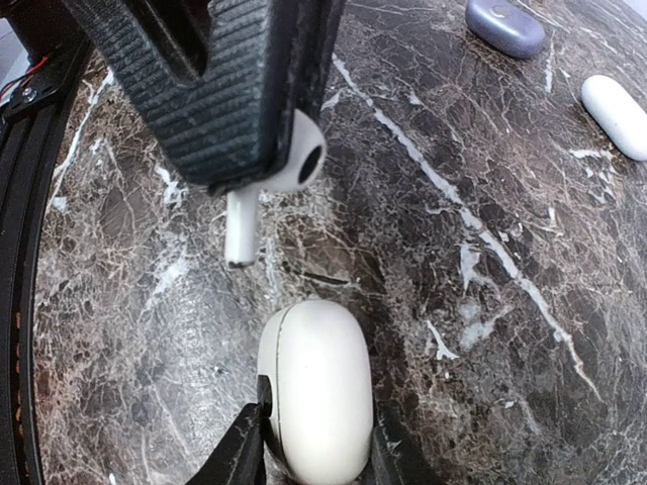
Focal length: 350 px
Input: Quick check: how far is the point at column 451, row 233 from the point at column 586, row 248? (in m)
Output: Roughly 0.074 m.
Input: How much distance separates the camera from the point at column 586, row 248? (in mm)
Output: The depth is 131 mm.
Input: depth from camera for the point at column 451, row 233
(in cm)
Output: Around 13.8 cm.
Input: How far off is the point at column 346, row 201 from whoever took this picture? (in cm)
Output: Roughly 14.7 cm.
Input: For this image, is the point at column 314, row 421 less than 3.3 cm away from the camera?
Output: No.
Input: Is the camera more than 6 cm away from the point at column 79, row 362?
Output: Yes.
